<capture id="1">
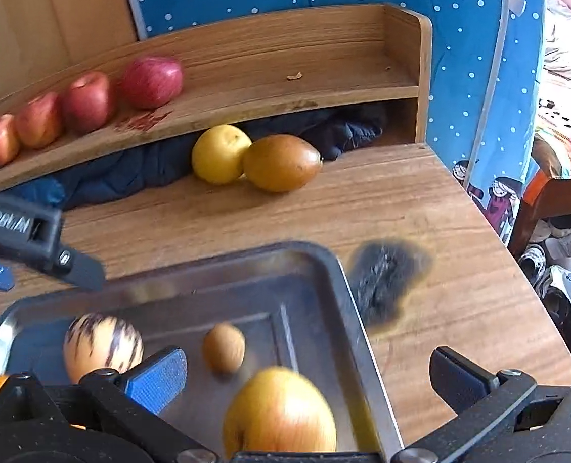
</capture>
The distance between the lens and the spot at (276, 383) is 16.3cm.
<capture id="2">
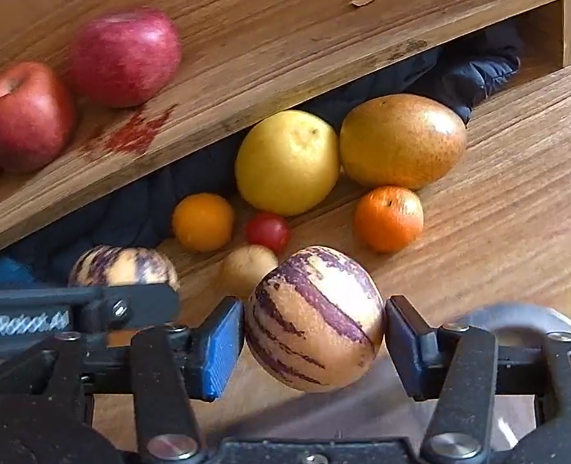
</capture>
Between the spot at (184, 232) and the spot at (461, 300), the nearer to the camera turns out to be the spot at (461, 300).
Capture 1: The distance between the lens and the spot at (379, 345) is 22.3cm.
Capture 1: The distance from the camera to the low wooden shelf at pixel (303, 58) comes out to 41.5cm.
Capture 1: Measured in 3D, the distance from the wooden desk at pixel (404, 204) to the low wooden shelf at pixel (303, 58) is 22.3cm.
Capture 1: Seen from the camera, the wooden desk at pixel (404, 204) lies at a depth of 31.6cm.
